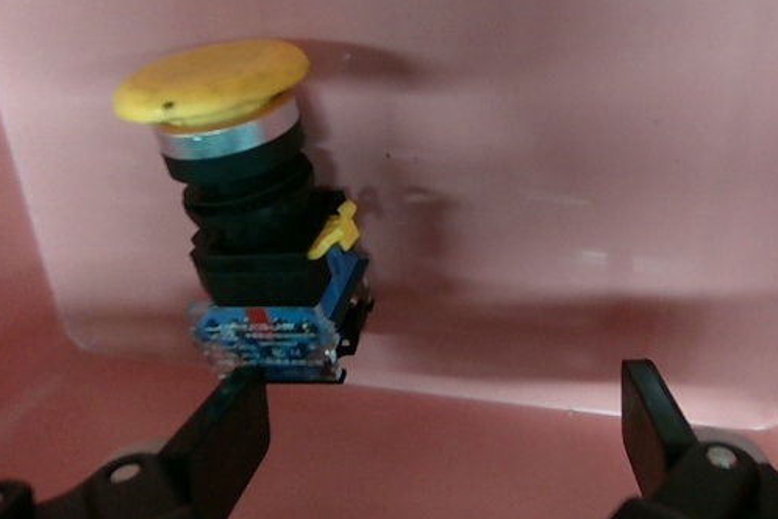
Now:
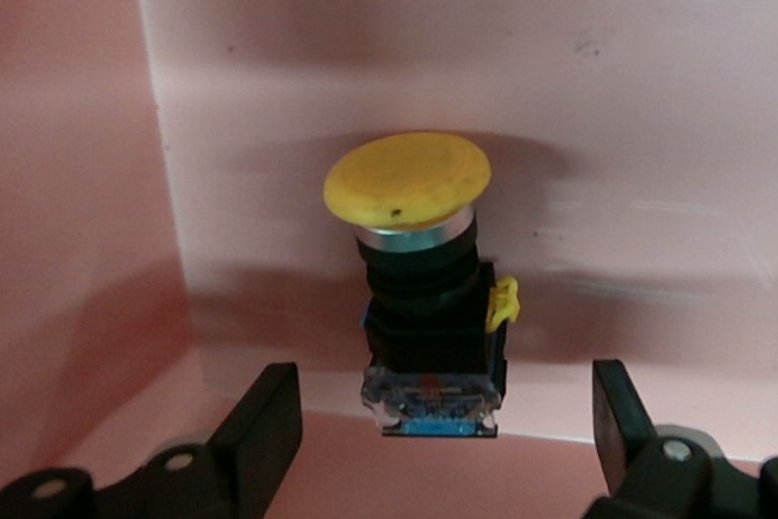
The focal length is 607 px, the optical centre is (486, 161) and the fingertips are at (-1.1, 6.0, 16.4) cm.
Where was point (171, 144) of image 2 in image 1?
out of view
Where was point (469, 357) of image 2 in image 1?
[294, 286]
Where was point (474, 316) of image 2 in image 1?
[302, 241]
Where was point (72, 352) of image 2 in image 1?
out of view
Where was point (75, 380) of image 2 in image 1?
out of view
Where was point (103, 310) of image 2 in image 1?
out of view
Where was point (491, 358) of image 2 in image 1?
[330, 293]
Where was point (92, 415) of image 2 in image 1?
out of view
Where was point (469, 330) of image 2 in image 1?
[291, 255]
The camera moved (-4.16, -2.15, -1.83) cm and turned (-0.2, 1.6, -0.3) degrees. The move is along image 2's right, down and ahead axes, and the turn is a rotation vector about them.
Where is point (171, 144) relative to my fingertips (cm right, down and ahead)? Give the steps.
Match in image 1: out of view, so can't triangulate
Estimated depth: about 16.6 cm
Right of the camera = (x - centre x) * depth / focal length = (171 - 486) * 16.6 / 607 = -8.6 cm
Down from the camera = (y - centre y) * depth / focal length = (144 - 161) * 16.6 / 607 = -0.5 cm
From the fingertips = (right, down, depth) - fingertips = (-8.6, -0.5, 16.6) - (-1.1, 6.0, 16.4) = (-7.5, -6.5, 0.2) cm
Between the fingers? no
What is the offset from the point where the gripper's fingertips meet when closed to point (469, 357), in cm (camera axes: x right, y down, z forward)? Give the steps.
Match in image 1: (294, 286)
Lens distortion: small
Without the rotation = (294, 286) rotated by (0.2, -1.6, 0.3) degrees = (275, 284)
Shift in x = 275 - 469 = -194 px
Pixels from centre = 275 - 486 = -211 px
Depth = (focal length * move right - pixels from centre * move ahead) / shift = (607 * (-4.16) - (-211) * (-1.83)) / (-194) = (-2525.12 - 386.13) / (-194) = -2911.25 / (-194) = 15.0 cm
Right of the camera = (x - centre x) * depth / focal length = (469 - 486) * 15.0 / 607 = -0.4 cm
Down from the camera = (y - centre y) * depth / focal length = (357 - 161) * 15.0 / 607 = 4.8 cm
From the fingertips = (right, down, depth) - fingertips = (-0.4, 4.8, 15.0) - (-1.1, 6.0, 16.4) = (0.7, -1.2, -1.4) cm
Between the fingers? maybe
